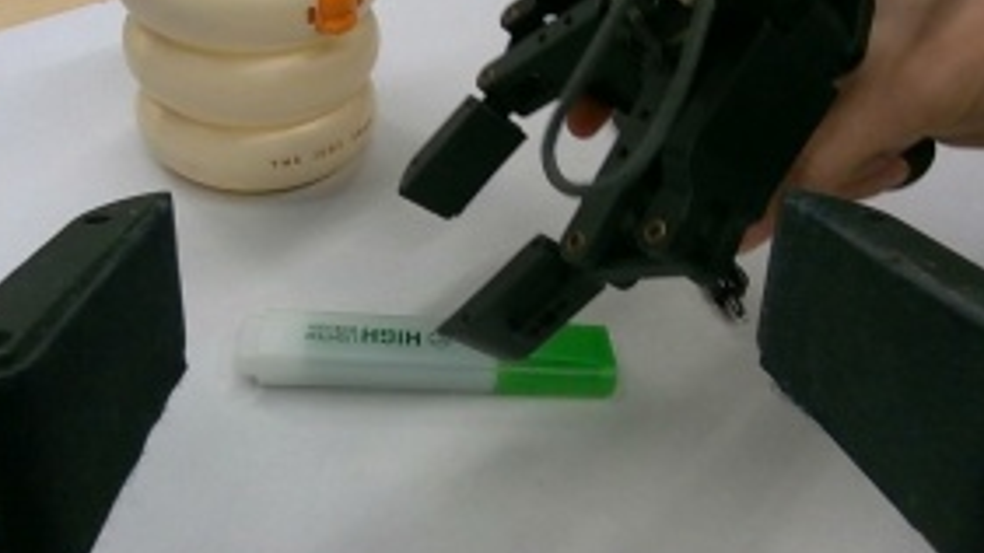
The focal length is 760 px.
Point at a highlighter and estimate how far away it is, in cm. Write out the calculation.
Pixel: (302, 348)
Opposite edges: (240, 347), (614, 360)
Apparent span = √((614 − 240)² + (360 − 347)²) = 374 px
Actual span ≈ 11.9 cm
Distance from the camera = focal length × actual span ÷ apparent span = 760 × 11.9 ÷ 374 = 24.2 cm
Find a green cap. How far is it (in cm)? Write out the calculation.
Pixel: (569, 369)
Opposite edges: (502, 362), (614, 362)
Apparent span = 614 − 502 = 112 px
Actual span ≈ 3.6 cm
Distance from the camera = focal length × actual span ÷ apparent span = 760 × 3.6 ÷ 112 = 24.4 cm
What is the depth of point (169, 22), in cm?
26.4
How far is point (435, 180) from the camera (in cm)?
24.5
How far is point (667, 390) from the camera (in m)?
0.250
